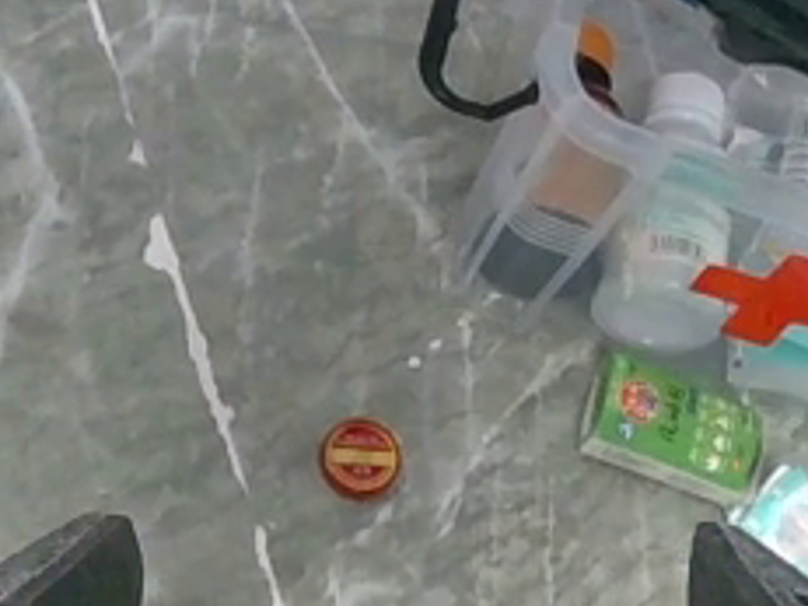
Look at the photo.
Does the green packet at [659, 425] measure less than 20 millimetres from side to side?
no
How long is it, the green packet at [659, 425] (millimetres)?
63 millimetres
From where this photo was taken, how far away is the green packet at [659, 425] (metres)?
0.461 metres
